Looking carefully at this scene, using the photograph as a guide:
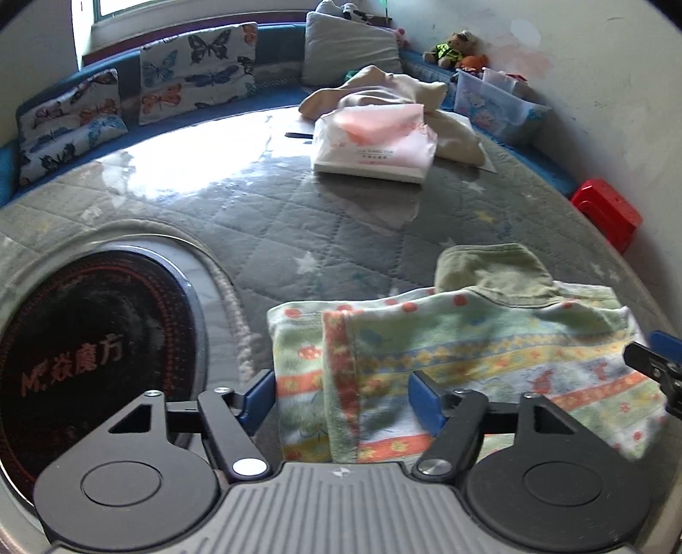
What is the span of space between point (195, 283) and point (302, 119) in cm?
31.2

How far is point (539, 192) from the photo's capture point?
0.368 meters

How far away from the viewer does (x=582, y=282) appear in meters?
0.266

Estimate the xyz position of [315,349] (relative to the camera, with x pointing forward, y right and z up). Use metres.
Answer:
(0.179, -0.016, -0.028)

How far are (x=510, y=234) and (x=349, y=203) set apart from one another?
17.0 cm

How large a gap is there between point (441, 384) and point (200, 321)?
0.528ft

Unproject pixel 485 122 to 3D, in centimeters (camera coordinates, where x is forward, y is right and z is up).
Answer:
(123.2, 67.9, 84.3)

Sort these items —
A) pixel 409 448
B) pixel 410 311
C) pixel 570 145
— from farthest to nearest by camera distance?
pixel 570 145 → pixel 410 311 → pixel 409 448

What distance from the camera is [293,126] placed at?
383mm

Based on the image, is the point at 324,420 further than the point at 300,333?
No

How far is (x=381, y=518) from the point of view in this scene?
4.6 centimetres

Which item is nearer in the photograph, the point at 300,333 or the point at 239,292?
the point at 300,333

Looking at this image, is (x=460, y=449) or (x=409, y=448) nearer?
(x=460, y=449)

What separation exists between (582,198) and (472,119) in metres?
0.674

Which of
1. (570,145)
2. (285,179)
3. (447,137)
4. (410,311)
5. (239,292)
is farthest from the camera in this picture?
(570,145)

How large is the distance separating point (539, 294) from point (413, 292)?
4.31 inches

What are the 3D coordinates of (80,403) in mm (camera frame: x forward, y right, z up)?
(153, -181, -72)

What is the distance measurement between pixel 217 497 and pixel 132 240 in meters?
0.272

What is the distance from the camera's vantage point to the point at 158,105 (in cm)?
112.0

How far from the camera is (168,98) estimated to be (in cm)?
112.5

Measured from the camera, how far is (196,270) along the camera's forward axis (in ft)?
0.750

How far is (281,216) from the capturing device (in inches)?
10.65

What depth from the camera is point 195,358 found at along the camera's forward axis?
188 mm
